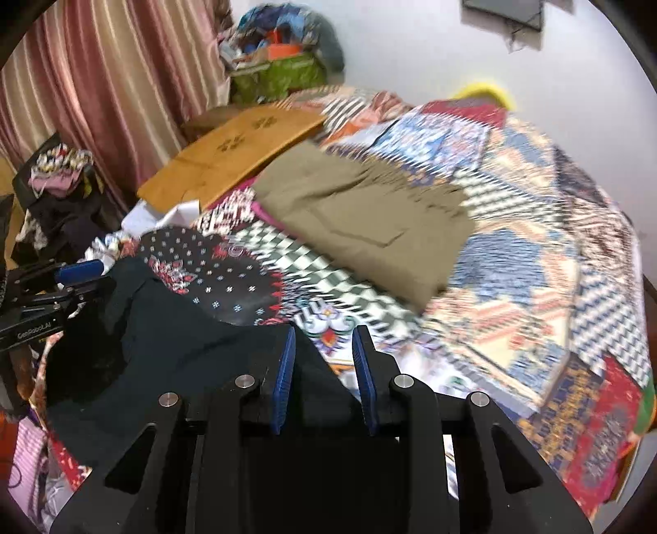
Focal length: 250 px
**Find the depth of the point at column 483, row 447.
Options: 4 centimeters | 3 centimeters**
4 centimeters

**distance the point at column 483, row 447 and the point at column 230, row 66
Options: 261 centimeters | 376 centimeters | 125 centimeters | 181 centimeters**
181 centimeters

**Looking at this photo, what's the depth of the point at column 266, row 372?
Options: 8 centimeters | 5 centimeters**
8 centimeters

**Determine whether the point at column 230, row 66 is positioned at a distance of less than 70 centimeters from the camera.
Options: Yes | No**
No

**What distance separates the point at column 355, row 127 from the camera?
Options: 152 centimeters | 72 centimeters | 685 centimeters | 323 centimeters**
72 centimeters

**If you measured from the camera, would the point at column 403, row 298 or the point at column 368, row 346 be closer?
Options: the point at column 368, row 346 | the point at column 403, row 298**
the point at column 368, row 346

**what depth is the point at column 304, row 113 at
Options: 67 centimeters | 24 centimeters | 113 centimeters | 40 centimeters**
67 centimeters

